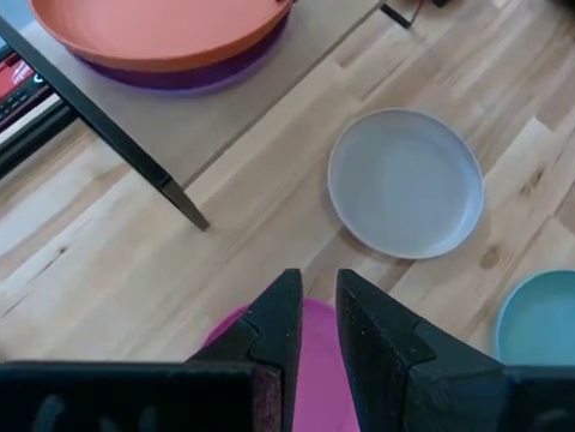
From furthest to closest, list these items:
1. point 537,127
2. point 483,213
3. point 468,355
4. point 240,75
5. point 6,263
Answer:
point 537,127 → point 483,213 → point 6,263 → point 240,75 → point 468,355

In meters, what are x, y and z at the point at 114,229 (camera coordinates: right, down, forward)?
(-0.191, 0.015, 0.428)

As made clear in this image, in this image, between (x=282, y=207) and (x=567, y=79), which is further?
(x=567, y=79)

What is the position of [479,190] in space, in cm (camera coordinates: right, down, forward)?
(22.9, -3.1, 46.0)

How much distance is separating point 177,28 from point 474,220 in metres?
0.368

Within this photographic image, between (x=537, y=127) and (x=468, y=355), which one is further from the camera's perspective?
(x=537, y=127)

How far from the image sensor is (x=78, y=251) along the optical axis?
1.375 feet

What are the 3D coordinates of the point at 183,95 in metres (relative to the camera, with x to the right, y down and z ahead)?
(-0.084, -0.098, 0.316)

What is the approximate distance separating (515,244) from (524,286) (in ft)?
0.177

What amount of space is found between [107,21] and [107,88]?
2.04 inches

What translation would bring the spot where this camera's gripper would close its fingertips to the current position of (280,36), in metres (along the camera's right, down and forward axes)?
(-0.016, -0.175, 0.227)

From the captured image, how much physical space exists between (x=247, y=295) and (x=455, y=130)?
33.5 centimetres

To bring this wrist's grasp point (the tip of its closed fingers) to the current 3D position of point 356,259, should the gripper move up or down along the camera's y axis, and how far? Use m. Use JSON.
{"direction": "down", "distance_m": 0.030}

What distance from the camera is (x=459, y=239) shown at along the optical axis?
44.0 centimetres

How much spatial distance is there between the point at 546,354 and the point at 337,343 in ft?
0.783

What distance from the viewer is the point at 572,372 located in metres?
0.037

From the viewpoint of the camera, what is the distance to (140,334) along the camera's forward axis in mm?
401

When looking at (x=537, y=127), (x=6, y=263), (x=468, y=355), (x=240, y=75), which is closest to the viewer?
(x=468, y=355)

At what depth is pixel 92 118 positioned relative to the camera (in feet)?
0.885

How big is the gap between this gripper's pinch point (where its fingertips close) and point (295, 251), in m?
0.330

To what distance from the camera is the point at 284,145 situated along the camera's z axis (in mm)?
473

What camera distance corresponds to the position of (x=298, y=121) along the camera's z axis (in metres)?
0.484

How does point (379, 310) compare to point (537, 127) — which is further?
point (537, 127)

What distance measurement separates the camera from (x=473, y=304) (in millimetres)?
438

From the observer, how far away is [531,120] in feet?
1.679

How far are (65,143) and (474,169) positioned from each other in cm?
48.9

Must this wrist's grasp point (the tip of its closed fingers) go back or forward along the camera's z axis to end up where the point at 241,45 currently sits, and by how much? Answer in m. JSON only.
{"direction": "forward", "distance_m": 0.176}
